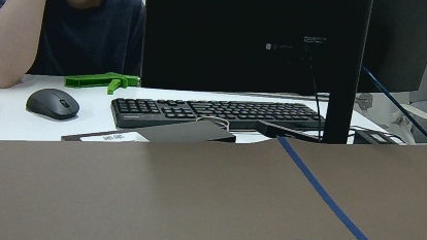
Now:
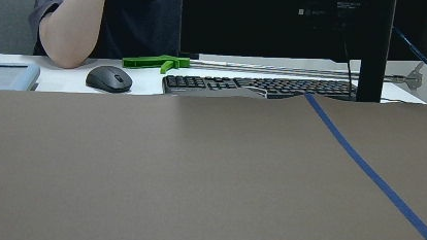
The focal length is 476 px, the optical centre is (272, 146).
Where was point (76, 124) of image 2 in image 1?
[37, 187]
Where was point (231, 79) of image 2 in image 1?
[185, 103]
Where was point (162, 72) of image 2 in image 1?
[109, 92]
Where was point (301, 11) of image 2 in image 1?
[268, 46]
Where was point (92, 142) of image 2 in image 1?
[60, 214]
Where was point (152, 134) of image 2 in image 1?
[125, 198]
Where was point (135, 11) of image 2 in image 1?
[79, 25]
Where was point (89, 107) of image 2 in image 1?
[47, 161]
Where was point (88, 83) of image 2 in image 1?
[29, 108]
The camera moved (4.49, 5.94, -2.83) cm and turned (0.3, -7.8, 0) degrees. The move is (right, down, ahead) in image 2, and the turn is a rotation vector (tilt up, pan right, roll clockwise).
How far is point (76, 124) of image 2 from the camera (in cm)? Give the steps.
Same point in image 1: (37, 187)
Lens distortion: small
Corrected for the turn = (37, 187) rotated by (-0.3, 7.8, 0) degrees = (113, 187)
Disparity in y = 187 - 124 = 63 px
Pixels from centre = 187 - 146 = 41 px
Depth = (focal length × move down - pixels from centre × move ahead) / disparity = (476 × 5.94 - 41 × (-2.83)) / 63 = (2827.44 - (-116.03)) / 63 = 2943.47 / 63 = 46.7 cm
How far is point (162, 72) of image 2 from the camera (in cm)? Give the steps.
Same point in image 1: (109, 92)
Lens distortion: small
Corrected for the turn = (109, 92) rotated by (-0.3, 7.8, 0) degrees = (179, 96)
Disparity in y = 96 - 72 = 24 px
Pixels from centre = 96 - 146 = -50 px
Depth = (focal length × move down - pixels from centre × move ahead) / disparity = (476 × 5.94 - (-50) × (-2.83)) / 24 = (2827.44 - 141.5) / 24 = 2685.94 / 24 = 111.9 cm
